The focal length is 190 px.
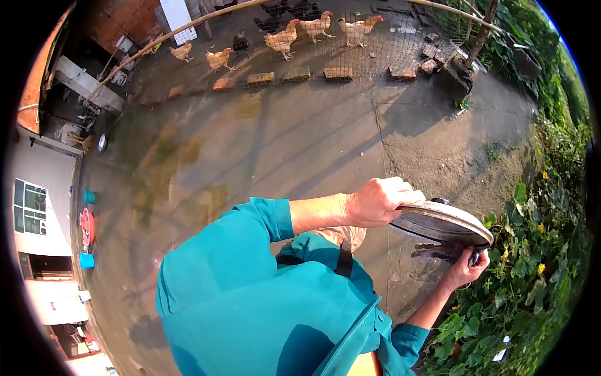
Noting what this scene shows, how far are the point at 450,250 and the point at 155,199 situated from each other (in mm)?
2183

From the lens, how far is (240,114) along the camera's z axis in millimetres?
1472

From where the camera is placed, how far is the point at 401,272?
42.30 inches

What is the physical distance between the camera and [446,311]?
90.5 cm

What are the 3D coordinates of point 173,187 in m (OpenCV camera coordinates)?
(-1.195, 0.015, 1.458)

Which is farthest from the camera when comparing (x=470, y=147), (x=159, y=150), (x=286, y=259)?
(x=159, y=150)

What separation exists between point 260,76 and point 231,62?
0.533 metres

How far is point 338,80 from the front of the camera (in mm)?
1365

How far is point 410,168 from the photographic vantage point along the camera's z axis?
116.9 cm

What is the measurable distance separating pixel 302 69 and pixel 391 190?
4.893 ft

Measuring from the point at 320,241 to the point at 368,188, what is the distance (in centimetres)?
22.6

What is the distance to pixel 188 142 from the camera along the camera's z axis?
1523 mm

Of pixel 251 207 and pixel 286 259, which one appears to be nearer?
pixel 251 207

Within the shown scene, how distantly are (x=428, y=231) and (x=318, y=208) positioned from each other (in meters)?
0.312

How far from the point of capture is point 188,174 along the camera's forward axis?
146.1cm

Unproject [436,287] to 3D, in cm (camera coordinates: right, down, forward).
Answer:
(28.7, 22.1, 30.4)

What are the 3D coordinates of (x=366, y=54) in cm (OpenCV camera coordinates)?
(55.0, -118.7, 138.0)

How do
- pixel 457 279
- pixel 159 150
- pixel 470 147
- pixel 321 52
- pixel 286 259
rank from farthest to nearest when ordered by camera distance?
pixel 159 150 → pixel 321 52 → pixel 470 147 → pixel 286 259 → pixel 457 279

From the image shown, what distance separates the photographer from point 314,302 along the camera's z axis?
0.567 feet

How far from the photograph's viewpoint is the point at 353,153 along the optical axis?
126.9 centimetres

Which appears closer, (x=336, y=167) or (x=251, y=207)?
(x=251, y=207)

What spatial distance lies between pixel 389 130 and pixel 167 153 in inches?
79.12
